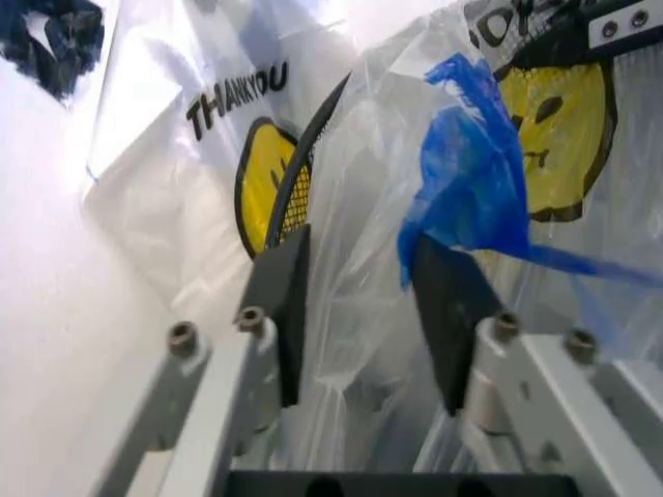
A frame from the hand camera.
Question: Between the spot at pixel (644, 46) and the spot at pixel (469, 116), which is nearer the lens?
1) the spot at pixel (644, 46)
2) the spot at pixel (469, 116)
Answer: 2)

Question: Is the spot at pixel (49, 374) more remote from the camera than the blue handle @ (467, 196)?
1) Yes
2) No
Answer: 1)

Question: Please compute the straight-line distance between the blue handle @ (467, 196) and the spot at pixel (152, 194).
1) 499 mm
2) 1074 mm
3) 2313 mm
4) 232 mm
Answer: 4)

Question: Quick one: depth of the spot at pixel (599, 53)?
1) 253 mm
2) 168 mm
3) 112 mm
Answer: 2)

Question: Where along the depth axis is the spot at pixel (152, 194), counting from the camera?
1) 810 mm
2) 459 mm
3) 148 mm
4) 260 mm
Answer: 4)

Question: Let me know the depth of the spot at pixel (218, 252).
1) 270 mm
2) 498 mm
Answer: 1)

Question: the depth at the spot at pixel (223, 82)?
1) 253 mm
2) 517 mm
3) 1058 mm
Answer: 1)

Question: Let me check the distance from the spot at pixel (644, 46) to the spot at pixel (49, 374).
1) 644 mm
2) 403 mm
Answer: 2)

